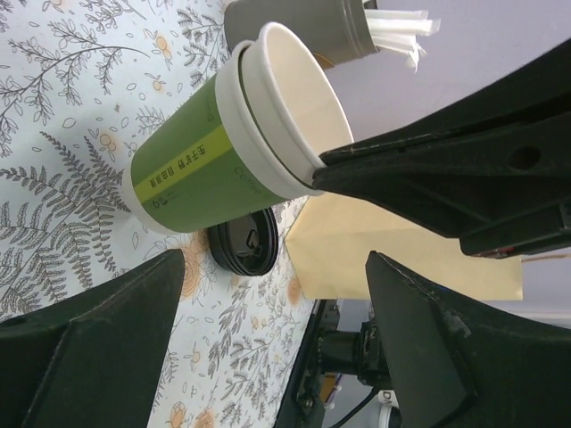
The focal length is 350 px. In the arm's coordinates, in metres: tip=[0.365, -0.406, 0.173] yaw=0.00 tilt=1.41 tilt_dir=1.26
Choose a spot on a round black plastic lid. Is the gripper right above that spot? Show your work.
Round black plastic lid: at (244, 242)
Spot straight below the gripper: (63, 282)
Offset right in the image ≈ 0.160 m
Offset up in the image ≈ 0.063 m
Image right, in the arm's axes = (cos(yaw), sin(yaw)) = (cos(0.00), sin(0.00)) = (1.000, 0.000)
Image up, in the arm's axes = (-sin(yaw), cos(yaw)) = (0.000, 1.000)
Move = offset right × image right + offset up × image up = 0.160 × (1.000, 0.000) + 0.063 × (0.000, 1.000) = (0.160, 0.063) m
New position = tip + move = (0.365, -0.406) + (0.160, 0.063) = (0.525, -0.343) m
Distance to move = √(0.160² + 0.063²) = 0.172 m
Lined up (within 0.02 m)? 0.172 ≥ 0.02, so no
